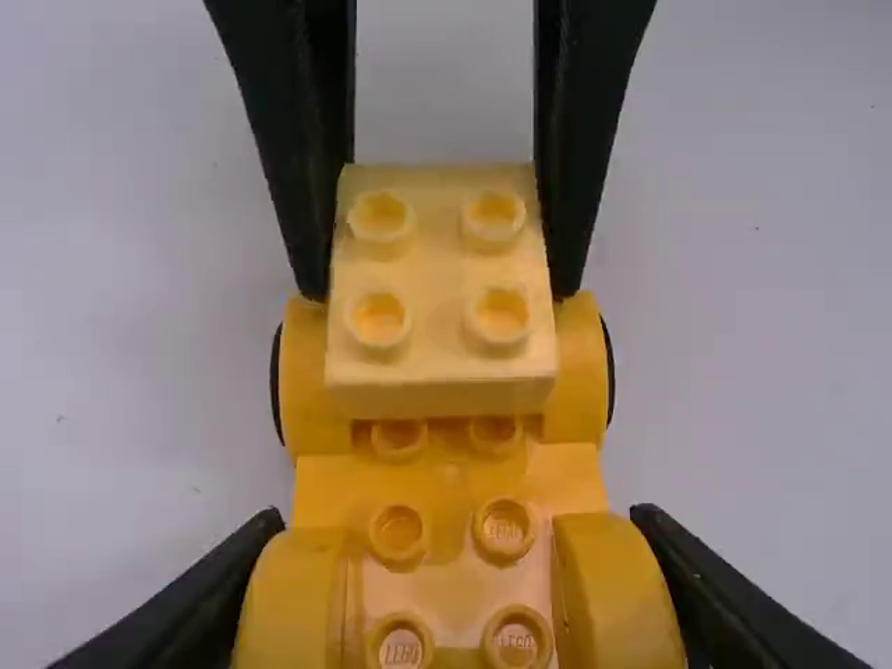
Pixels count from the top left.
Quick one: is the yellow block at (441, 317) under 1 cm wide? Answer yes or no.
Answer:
No
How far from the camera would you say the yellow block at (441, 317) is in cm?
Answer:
7.8 cm
